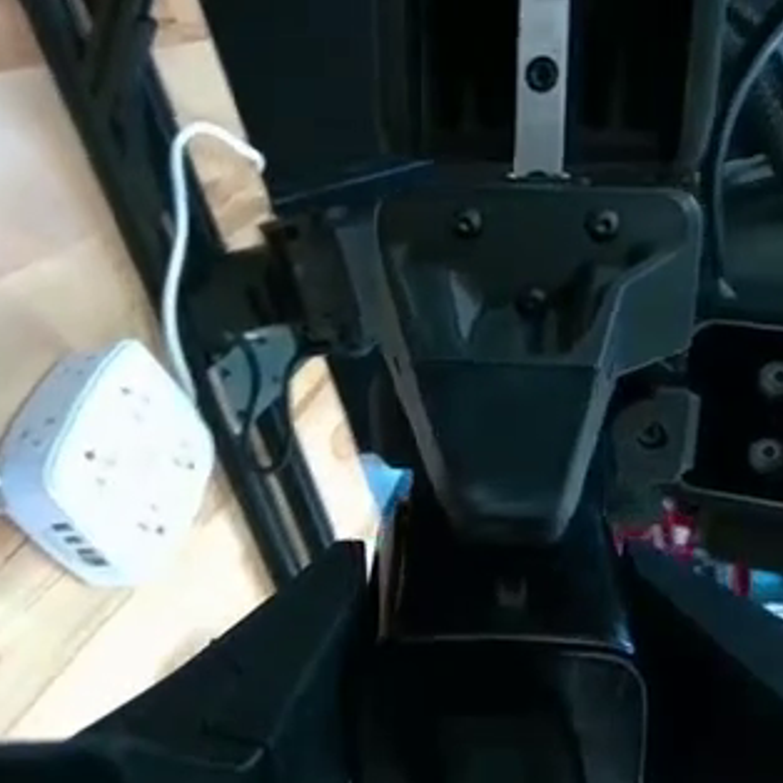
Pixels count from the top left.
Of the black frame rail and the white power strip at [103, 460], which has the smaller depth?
white power strip
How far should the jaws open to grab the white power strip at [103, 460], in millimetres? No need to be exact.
113
